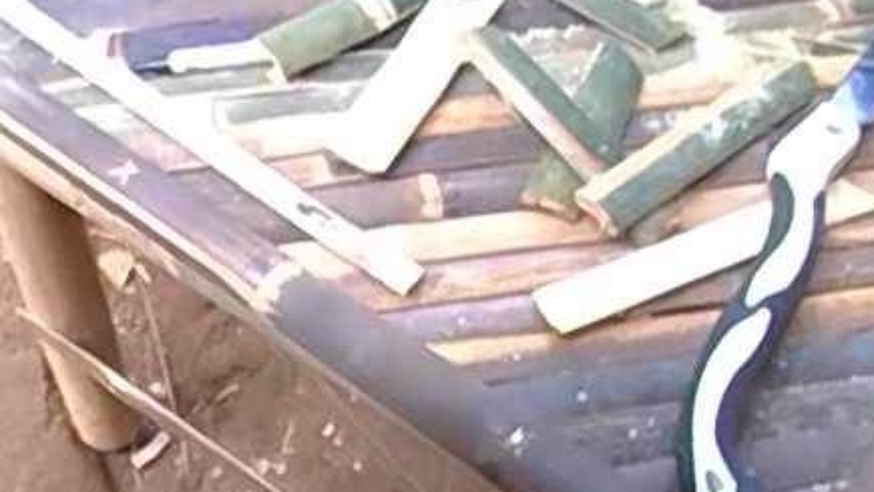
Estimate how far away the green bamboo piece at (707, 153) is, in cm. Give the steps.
Opposite edges: (591, 218), (811, 66)
True size ≈ 18.6 cm
Size in pixels = √((811 - 591)² + (218 - 66)²) = 267 px
Focal length ≈ 1120 px
Depth = focal length · true size / size in pixels = 1120 · 18.6 / 267 = 78.0 cm
